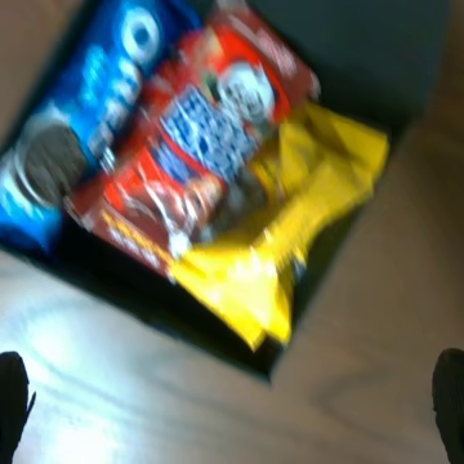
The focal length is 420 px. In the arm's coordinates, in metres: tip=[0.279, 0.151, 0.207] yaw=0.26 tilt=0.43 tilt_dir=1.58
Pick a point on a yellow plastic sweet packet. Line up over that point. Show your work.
Yellow plastic sweet packet: pixel (233, 271)
Spot straight below the gripper: (197, 294)
Offset right in the image: about 0.019 m
Offset up in the image: about 0.013 m
Image right, in the arm's axes = (cos(yaw), sin(yaw)) = (cos(0.26), sin(0.26)) = (0.966, 0.257)
Image up, in the arm's axes = (-sin(yaw), cos(yaw)) = (-0.257, 0.966)
Move = offset right * image right + offset up * image up = 0.019 * (0.966, 0.257) + 0.013 * (-0.257, 0.966) = (0.015, 0.017) m
Goal = tip + move = (0.279, 0.151) + (0.015, 0.017) = (0.294, 0.168) m
Length of the move = sqrt(0.015^2 + 0.017^2) = 0.023 m
Lined up before the move (within 0.02 m)? 0.023 >= 0.02, so no
